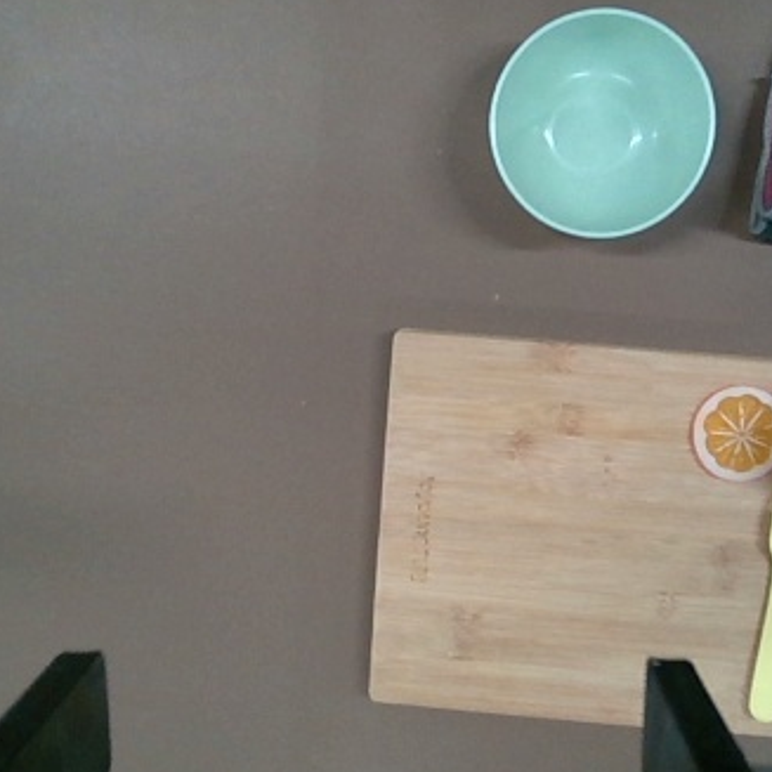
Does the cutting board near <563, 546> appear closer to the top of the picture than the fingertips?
Yes.
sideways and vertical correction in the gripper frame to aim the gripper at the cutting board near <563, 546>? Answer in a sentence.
Go 8.7 centimeters right and 10.8 centimeters down.
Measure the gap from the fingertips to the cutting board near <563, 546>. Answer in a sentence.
It measures 41.3 centimeters.
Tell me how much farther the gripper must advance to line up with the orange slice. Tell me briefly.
Something like 37.7 centimeters.
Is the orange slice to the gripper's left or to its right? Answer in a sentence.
Pretty sure it's right.
